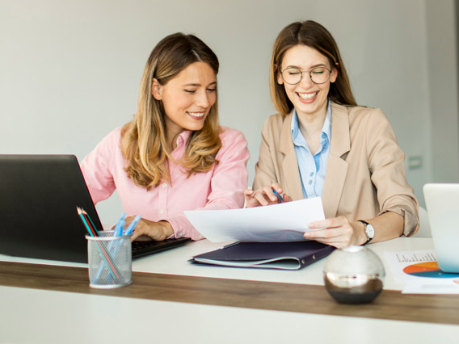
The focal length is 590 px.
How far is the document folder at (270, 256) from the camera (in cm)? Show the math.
Edges: (192, 257), (329, 255)
Actual size across the line of sight ~ 33.5 cm
Apparent size = sqrt((329 - 192)**2 + (257 - 255)**2) = 137 px
Depth = focal length * actual size / apparent size = 590 * 33.5 / 137 = 144.3 cm
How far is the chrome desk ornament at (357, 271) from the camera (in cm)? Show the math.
Edges: (323, 275), (384, 275)
Actual size across the line of sight ~ 10.9 cm
Apparent size = 384 - 323 = 61 px
Depth = focal length * actual size / apparent size = 590 * 10.9 / 61 = 105.4 cm
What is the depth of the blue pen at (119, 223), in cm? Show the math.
Edges: (122, 212), (117, 236)
Actual size across the line of sight ~ 5.4 cm
Apparent size = sqrt((122 - 117)**2 + (236 - 212)**2) = 25 px
Depth = focal length * actual size / apparent size = 590 * 5.4 / 25 = 127.4 cm
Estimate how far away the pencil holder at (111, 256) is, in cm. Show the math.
Edges: (109, 230), (109, 288)
Actual size across the line of sight ~ 12.4 cm
Apparent size = 288 - 230 = 58 px
Depth = focal length * actual size / apparent size = 590 * 12.4 / 58 = 126.1 cm
